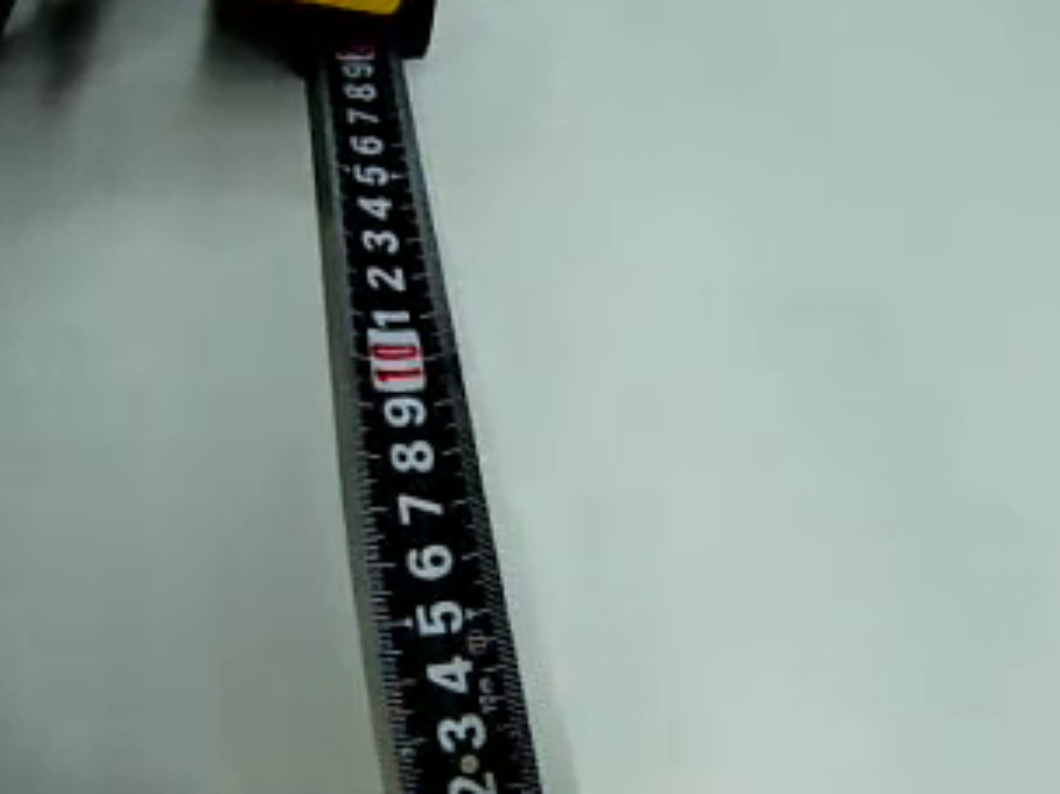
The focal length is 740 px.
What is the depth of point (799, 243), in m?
0.159
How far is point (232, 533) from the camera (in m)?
0.140
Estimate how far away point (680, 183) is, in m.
0.163
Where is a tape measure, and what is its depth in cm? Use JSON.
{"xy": [432, 596], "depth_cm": 11.9}
